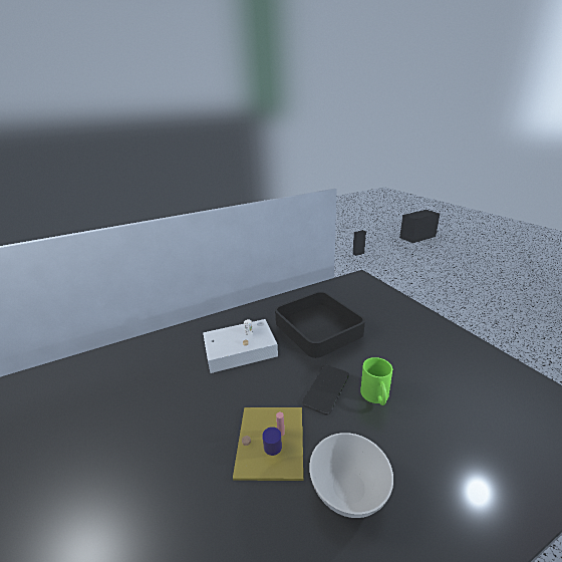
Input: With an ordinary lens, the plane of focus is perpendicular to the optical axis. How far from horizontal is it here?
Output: ~62 degrees
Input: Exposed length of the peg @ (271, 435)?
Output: ~0.04 m
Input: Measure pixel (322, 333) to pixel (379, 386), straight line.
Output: ~0.32 m
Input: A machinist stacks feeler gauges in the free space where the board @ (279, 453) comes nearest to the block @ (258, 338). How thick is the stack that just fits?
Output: ~0.16 m
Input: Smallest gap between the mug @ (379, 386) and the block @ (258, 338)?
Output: ~0.27 m
